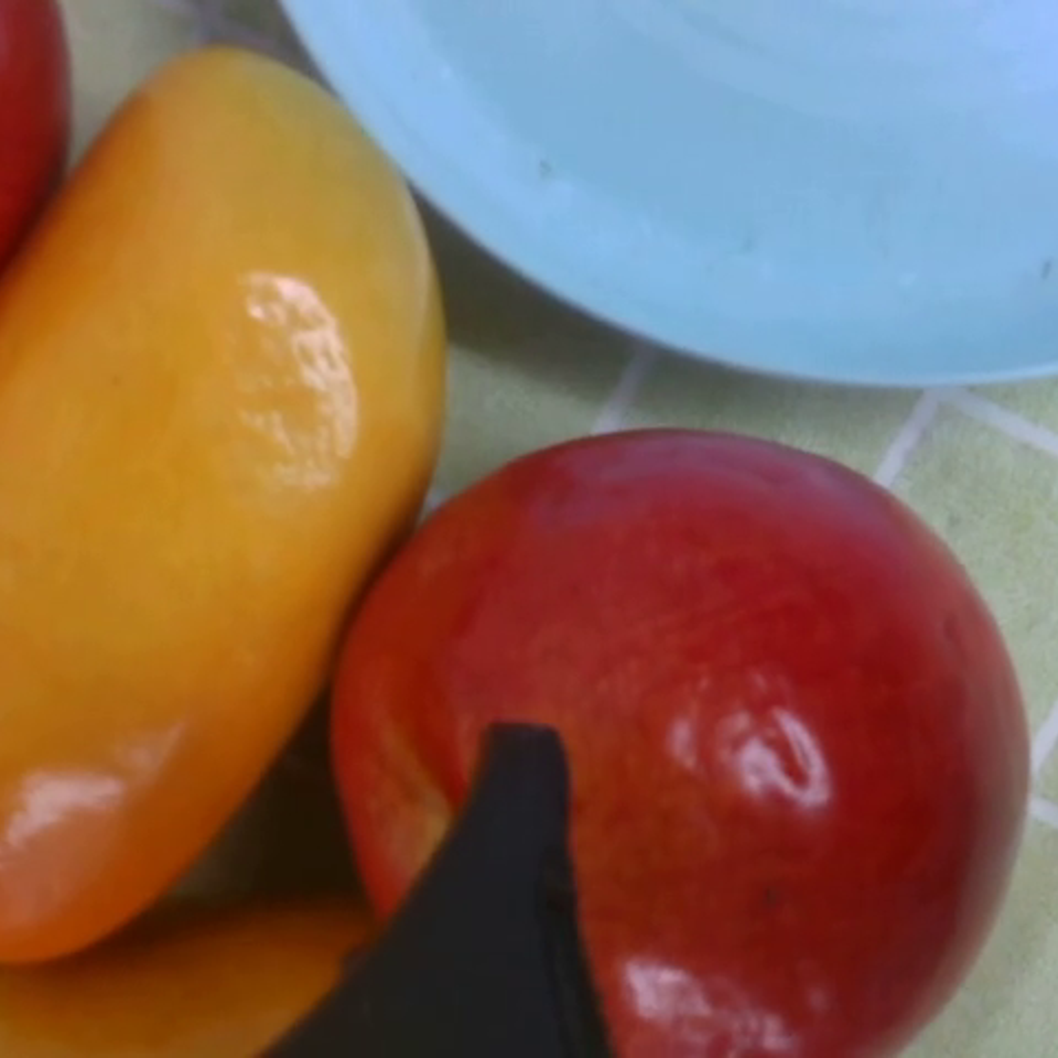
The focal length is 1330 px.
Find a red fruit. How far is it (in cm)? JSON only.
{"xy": [715, 664], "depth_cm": 13.0}
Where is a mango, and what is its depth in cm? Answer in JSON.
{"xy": [144, 488], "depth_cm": 15.5}
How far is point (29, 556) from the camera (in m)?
0.157
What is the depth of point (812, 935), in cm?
12.9
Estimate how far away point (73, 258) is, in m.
0.159
